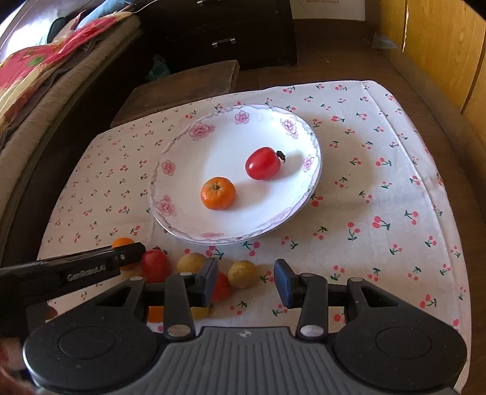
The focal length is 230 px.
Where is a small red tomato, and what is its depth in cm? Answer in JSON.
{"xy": [262, 165], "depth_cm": 21.8}
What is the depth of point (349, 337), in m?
0.051
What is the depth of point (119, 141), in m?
0.365
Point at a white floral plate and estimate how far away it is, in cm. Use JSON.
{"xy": [216, 145], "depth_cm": 27.7}
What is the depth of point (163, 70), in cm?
75.3
